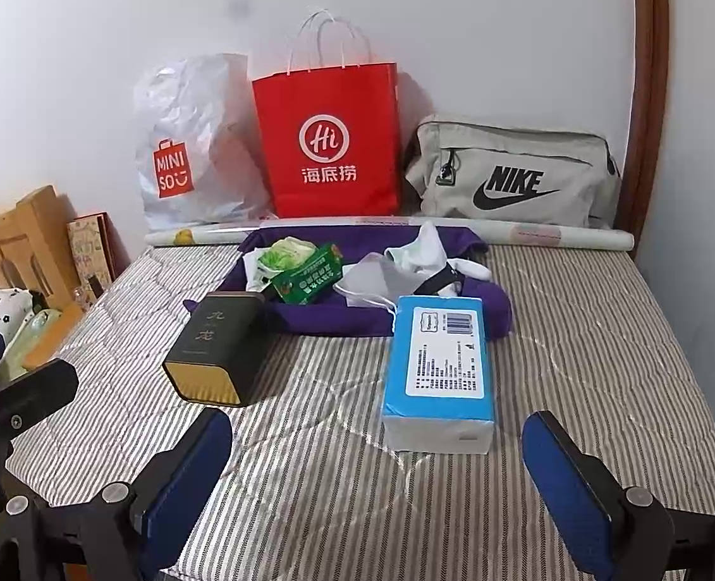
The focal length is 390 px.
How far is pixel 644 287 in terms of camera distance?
477 mm

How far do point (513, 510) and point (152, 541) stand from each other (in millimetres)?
292

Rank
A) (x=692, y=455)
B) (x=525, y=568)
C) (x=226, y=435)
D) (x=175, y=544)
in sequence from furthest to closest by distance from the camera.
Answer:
(x=692, y=455) → (x=525, y=568) → (x=226, y=435) → (x=175, y=544)

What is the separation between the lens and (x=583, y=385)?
1.176 ft

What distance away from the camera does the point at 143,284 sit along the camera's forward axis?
0.601 metres

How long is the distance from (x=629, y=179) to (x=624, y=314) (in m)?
0.389

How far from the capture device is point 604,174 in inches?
21.59

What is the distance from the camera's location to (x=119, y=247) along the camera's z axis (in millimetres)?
948

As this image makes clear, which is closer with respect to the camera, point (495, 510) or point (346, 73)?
point (495, 510)

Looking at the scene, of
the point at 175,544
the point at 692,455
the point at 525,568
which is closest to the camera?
the point at 175,544

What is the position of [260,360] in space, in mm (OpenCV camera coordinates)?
(-109, 78, 420)

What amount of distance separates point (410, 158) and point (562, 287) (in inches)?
14.44

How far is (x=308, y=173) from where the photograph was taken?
2.153ft

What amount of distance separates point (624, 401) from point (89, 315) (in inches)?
30.40

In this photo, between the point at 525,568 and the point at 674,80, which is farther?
the point at 674,80

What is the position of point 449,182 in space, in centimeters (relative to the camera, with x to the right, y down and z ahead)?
(14.8, -17.7, 60.3)

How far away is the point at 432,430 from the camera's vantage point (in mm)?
292

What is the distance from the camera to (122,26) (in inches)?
23.58

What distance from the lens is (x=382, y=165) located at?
62.9cm

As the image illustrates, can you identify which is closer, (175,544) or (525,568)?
(175,544)

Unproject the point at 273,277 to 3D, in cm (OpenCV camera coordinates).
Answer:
(-10.9, -1.7, 49.5)

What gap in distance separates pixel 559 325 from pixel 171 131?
67.8 cm

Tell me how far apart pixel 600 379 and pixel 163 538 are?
0.428 m
